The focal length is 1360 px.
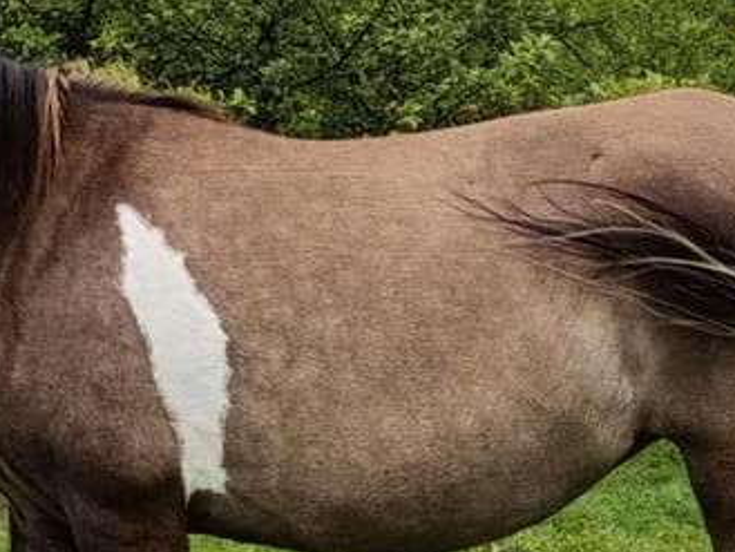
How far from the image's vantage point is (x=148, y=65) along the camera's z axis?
6.84 metres

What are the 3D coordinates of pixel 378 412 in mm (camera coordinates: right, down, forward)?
(23, 298, 2991)

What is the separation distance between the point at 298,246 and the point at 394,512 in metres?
0.63

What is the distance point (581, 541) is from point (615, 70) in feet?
8.91

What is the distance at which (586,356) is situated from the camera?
307 centimetres

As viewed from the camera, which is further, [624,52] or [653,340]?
[624,52]

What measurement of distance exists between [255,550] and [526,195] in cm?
374

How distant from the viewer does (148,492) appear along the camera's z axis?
3.01 meters

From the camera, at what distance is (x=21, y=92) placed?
321cm

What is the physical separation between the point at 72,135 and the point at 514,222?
1079 millimetres

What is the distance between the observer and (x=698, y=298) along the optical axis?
3073 mm

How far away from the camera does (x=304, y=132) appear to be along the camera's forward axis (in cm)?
687

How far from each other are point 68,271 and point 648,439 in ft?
4.58

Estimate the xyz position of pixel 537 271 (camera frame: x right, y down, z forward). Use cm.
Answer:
(38, -1, 306)

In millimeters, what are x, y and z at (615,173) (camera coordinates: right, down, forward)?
(568, -237, 3161)

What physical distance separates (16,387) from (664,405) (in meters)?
1.47

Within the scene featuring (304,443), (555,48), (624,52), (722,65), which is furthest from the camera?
(722,65)

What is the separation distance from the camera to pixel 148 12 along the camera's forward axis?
6.70 m

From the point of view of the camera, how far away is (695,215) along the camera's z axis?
122 inches

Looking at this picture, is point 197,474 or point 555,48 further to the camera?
point 555,48

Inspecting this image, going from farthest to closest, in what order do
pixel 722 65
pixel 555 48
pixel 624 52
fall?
pixel 722 65 > pixel 624 52 > pixel 555 48

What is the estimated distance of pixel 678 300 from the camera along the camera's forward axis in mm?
3078

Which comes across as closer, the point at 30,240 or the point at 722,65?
the point at 30,240
